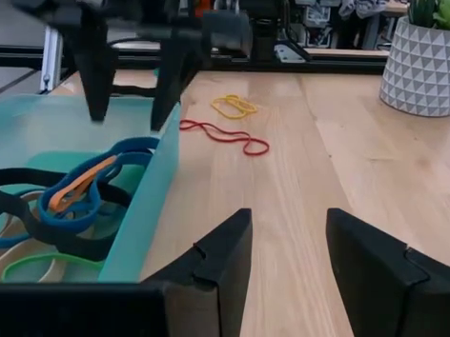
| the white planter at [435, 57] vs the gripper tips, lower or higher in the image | higher |
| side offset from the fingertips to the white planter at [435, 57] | right by 23.6 cm |
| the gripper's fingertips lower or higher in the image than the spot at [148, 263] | higher |
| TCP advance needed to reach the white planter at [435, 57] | 36.0 cm |
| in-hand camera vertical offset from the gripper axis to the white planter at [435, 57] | up by 4.9 cm |
